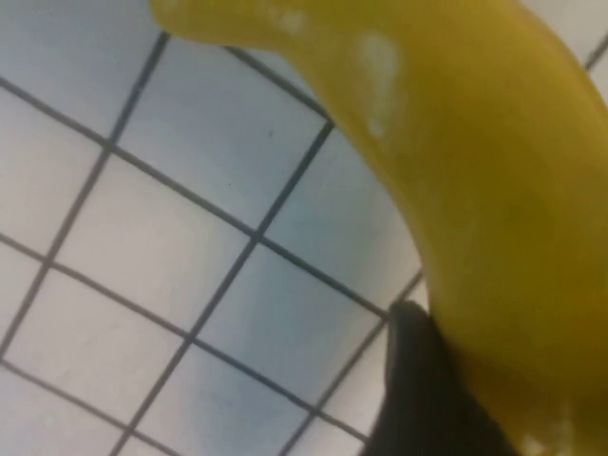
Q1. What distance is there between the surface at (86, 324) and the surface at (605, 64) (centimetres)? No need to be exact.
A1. 18

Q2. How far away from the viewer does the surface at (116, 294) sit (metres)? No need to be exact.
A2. 0.20

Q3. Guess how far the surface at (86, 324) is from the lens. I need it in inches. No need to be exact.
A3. 8

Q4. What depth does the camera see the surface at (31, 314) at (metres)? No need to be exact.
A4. 0.20

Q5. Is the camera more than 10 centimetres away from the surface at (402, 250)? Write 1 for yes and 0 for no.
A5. 1

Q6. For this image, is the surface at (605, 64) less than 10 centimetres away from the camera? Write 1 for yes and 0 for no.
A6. 0

